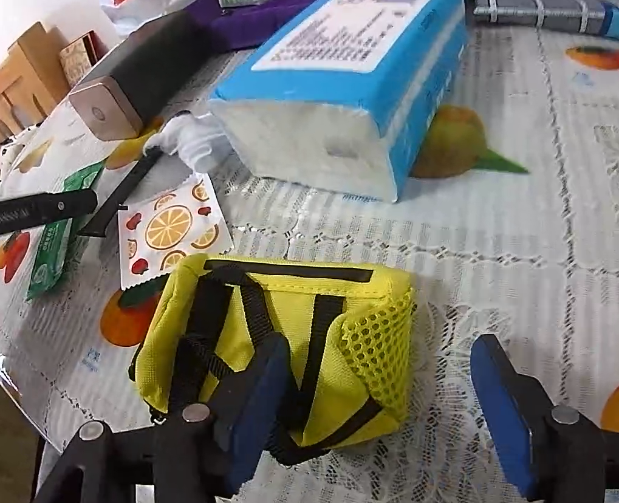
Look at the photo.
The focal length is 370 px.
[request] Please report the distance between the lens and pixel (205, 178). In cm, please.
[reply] In camera coordinates, pixel (205, 178) has a depth of 20.8cm.
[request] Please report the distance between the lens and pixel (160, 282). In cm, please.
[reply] In camera coordinates, pixel (160, 282) has a depth of 18.9cm.
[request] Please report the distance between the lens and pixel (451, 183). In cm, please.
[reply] In camera coordinates, pixel (451, 183) has a depth of 16.5cm.
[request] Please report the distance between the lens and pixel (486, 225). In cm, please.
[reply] In camera coordinates, pixel (486, 225) has a depth of 14.8cm.
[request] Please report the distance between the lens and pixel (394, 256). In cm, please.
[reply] In camera coordinates, pixel (394, 256) has a depth of 15.4cm.
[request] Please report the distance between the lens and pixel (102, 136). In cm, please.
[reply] In camera coordinates, pixel (102, 136) has a depth of 31.3cm.
